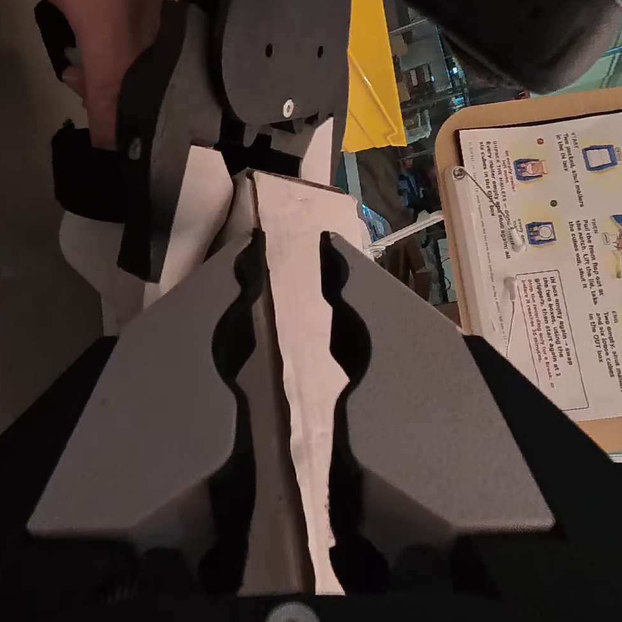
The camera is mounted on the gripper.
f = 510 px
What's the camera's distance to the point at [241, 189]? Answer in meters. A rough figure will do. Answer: 0.16 meters.
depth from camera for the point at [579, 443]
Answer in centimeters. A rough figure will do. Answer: 8 centimeters.
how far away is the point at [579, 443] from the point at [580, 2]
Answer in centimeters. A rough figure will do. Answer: 8 centimeters.
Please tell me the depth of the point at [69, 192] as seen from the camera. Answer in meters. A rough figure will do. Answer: 0.15 meters.
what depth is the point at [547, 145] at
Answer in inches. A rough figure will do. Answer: 19 inches.
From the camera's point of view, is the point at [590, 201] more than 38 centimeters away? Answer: Yes.
